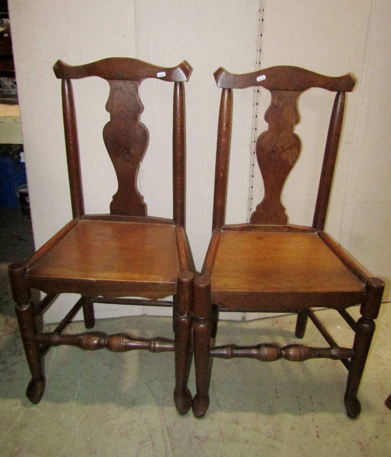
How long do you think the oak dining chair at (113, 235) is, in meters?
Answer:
1.03
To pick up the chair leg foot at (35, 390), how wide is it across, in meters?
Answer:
0.05
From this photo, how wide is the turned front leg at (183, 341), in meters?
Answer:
0.04
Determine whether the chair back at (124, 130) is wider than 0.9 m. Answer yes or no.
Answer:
No
